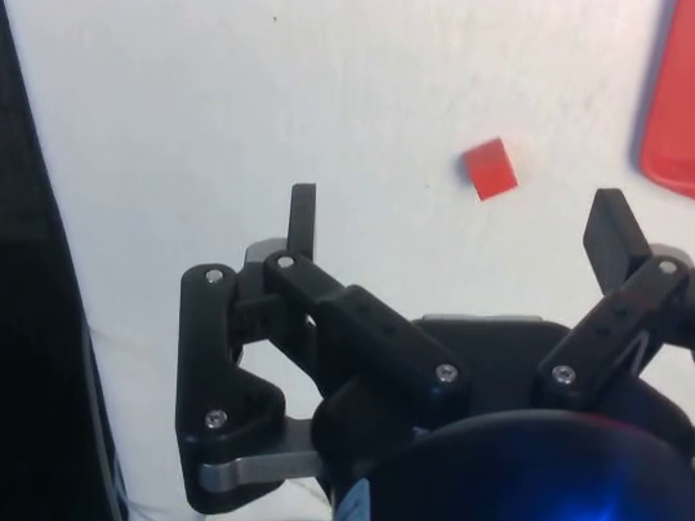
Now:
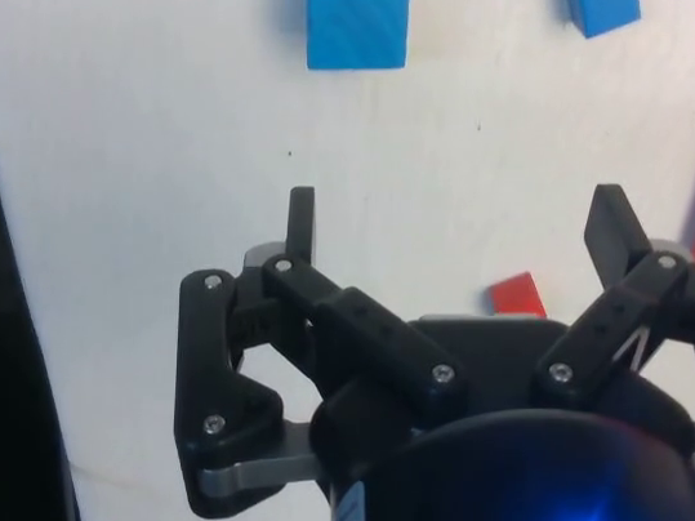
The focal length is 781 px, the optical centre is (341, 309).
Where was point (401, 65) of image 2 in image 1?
out of view
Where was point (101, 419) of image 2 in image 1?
[117, 288]
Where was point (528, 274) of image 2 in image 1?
[499, 140]
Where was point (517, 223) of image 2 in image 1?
[488, 89]
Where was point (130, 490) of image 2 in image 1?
[146, 359]
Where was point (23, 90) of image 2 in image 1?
out of view
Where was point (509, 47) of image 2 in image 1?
out of view
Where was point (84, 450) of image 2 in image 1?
[103, 318]
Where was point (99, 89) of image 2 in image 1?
out of view
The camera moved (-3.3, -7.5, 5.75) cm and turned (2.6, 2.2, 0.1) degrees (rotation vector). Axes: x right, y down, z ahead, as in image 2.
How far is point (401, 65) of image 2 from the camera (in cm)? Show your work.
In image 1: out of view, so can't triangulate
Depth by eye ≈ 39.4 cm
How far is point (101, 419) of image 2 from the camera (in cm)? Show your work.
In image 1: (117, 288)
Lens distortion: small
Corrected for the turn = (117, 288) rotated by (-2.6, -2.2, -0.1) degrees = (84, 324)
Parallax in y = 324 - 419 = -95 px
Pixels from centre = 324 - 309 = 15 px
Depth = (focal length · move down - pixels from centre · move ahead) / parallax = (781 · (-7.5) - 15 · 5.75) / (-95) = (-5857.5 - 86.25) / (-95) = -5943.75 / (-95) = 62.6 cm
